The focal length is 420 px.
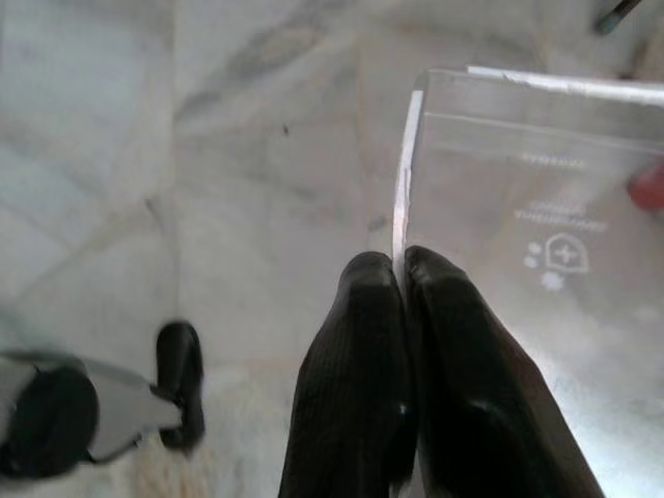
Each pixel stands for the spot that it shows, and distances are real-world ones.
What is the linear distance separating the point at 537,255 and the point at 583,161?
0.036 meters

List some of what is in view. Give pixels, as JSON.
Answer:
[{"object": "clear plastic box", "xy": [529, 206]}]

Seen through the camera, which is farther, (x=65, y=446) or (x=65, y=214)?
(x=65, y=214)

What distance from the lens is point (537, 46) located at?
31.95 inches

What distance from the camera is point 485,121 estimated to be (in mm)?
129

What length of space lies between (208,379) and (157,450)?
0.440 feet

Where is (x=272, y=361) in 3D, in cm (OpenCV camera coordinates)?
(-9.3, 18.9, 68.4)

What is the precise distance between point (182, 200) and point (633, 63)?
88.5cm

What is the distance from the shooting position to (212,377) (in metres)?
0.686

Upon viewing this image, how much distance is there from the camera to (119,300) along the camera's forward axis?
2.328 feet

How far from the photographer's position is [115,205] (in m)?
0.734

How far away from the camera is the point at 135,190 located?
0.736 meters

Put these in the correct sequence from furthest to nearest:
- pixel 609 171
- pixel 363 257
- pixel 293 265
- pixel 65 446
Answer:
pixel 293 265
pixel 65 446
pixel 609 171
pixel 363 257

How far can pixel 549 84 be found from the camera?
124mm

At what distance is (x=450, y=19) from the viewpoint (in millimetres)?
804

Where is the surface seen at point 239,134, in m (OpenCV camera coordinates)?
(-0.158, -0.193, 0.735)

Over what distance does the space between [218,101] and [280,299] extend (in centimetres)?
36.7

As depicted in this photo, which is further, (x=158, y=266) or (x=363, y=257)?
(x=158, y=266)
